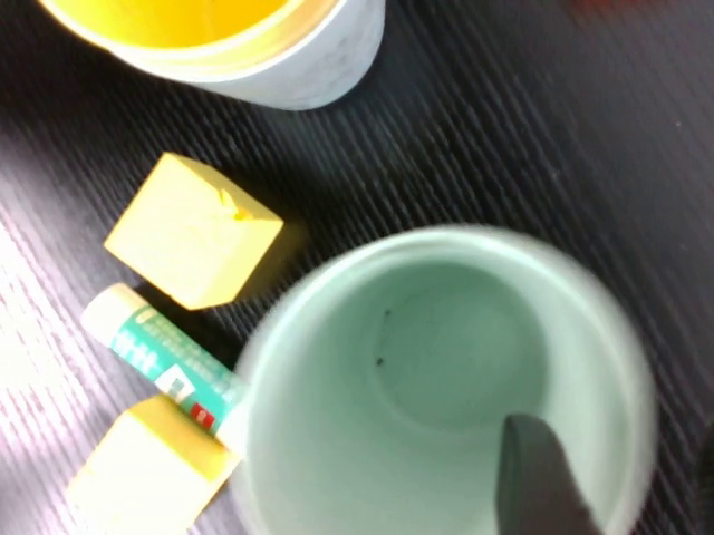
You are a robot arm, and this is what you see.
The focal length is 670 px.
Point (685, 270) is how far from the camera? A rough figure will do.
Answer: about 22 cm
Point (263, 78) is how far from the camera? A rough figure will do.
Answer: about 16 cm
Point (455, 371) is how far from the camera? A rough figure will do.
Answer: about 23 cm
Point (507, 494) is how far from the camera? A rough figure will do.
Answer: about 9 cm
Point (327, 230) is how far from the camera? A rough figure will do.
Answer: about 24 cm
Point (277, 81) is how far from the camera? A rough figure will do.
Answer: about 17 cm
